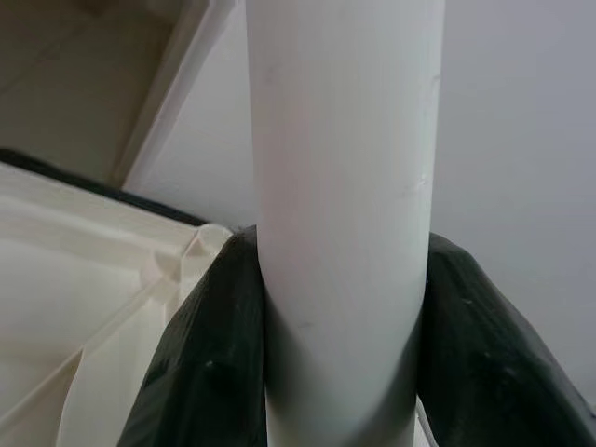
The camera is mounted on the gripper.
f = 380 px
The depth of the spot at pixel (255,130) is 6.8 cm.
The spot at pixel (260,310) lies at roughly 6.6 cm from the camera.
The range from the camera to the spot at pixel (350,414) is 6.7 cm.
